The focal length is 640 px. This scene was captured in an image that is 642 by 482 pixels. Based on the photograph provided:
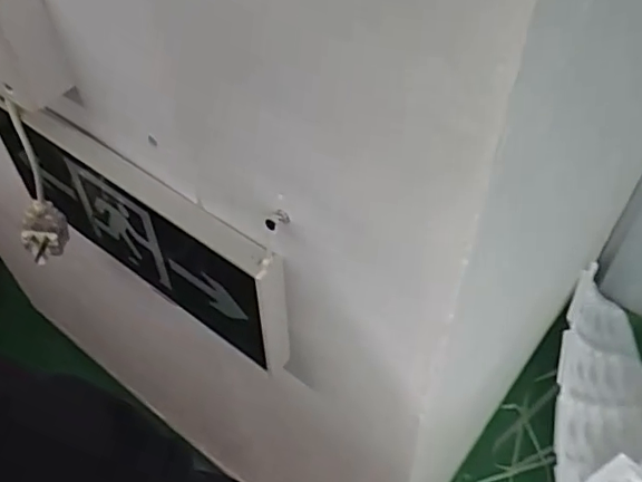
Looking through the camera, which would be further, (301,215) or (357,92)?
(301,215)

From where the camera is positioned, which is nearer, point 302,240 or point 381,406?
point 302,240

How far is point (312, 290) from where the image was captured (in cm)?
42.5

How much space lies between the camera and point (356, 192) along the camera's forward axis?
1.089ft

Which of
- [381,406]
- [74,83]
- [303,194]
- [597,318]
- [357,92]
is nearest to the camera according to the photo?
[357,92]

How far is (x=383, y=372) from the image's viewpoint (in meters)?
0.454

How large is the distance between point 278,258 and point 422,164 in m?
0.165

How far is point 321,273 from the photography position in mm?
411

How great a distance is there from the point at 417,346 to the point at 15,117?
0.368 meters

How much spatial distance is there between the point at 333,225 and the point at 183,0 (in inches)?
5.66

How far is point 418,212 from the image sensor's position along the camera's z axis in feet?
1.055

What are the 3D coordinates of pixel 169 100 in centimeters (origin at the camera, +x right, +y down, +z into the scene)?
(-9.1, -8.5, 38.8)

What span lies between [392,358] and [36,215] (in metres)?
0.345

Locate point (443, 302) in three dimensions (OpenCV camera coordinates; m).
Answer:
(0.069, 0.035, 0.366)

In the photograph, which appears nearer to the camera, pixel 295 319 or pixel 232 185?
pixel 232 185

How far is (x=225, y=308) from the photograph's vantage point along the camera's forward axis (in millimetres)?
491

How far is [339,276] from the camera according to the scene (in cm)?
40.3

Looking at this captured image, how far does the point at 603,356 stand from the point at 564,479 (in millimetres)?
299

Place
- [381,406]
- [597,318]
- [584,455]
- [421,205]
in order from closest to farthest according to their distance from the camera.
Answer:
[421,205], [381,406], [584,455], [597,318]

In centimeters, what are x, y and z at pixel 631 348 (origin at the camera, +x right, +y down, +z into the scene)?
(68.0, 23.6, 142.9)

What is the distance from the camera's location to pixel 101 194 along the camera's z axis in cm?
50.9

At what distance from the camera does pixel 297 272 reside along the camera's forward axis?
42.4 cm

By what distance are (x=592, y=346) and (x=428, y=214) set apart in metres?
1.039
